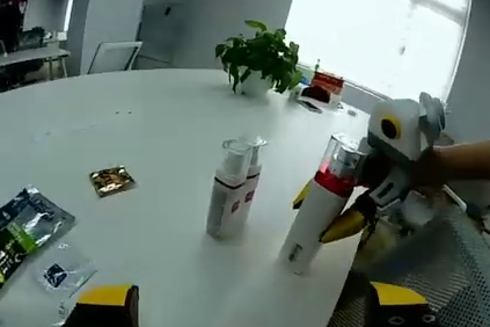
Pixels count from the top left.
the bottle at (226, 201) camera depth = 27 cm
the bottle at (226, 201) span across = 3 cm
